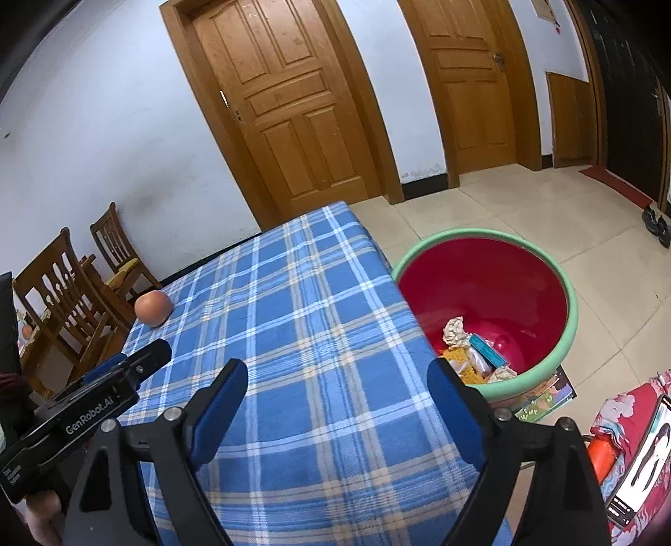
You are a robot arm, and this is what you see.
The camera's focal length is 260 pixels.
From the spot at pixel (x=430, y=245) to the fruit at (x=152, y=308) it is 48.0 cm.
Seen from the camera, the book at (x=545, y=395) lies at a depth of 33.5 cm.
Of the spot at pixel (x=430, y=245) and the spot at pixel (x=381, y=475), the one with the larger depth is the spot at pixel (x=430, y=245).
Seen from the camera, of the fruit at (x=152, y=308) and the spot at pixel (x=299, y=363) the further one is the fruit at (x=152, y=308).
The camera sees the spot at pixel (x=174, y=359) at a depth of 32.0 cm.
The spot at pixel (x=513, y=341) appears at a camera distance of 39.7 cm.
